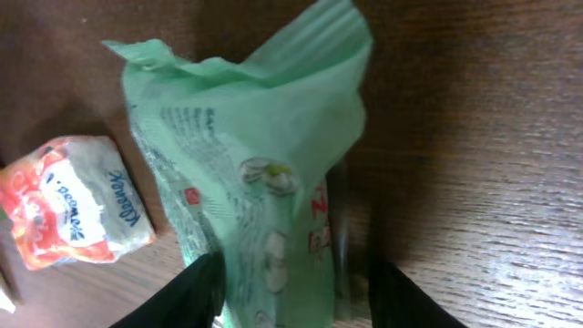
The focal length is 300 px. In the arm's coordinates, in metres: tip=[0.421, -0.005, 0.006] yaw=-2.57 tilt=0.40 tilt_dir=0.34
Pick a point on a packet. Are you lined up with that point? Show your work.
Packet: pixel (71, 203)
Going straight down, the gripper lands at: (304, 245)
Error right in the picture ≈ -0.093 m
Error up in the picture ≈ 0.009 m
Picture right, in the arm's axes = (cos(yaw), sin(yaw)) = (cos(-2.57), sin(-2.57)) = (-0.841, -0.541)
Picture up, in the arm's axes = (-sin(yaw), cos(yaw)) = (0.541, -0.841)
Move = error right × picture right + error up × picture up = -0.093 × (-0.841, -0.541) + 0.009 × (0.541, -0.841) = (0.083, 0.043) m
New position = tip + move = (0.421, -0.005) + (0.083, 0.043) = (0.504, 0.038) m
Length of the move = √(0.083² + 0.043²) = 0.093 m
Lined up (within 0.02 m)? 0.093 ≥ 0.02, so no
